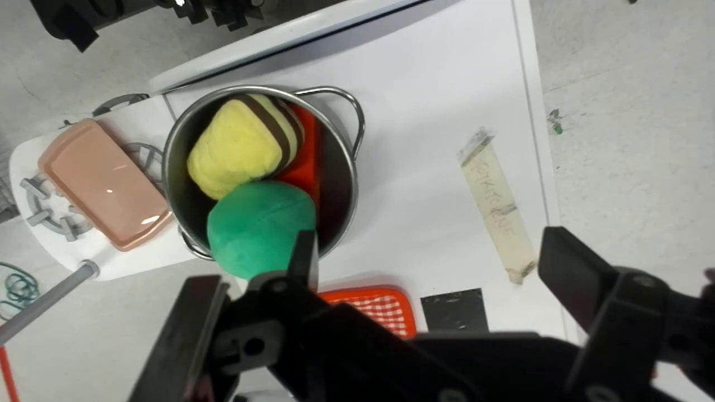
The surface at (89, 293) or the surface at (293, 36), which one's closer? The surface at (293, 36).
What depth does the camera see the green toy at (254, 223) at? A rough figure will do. 23 cm.
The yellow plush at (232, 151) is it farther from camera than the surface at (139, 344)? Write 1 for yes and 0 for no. 0
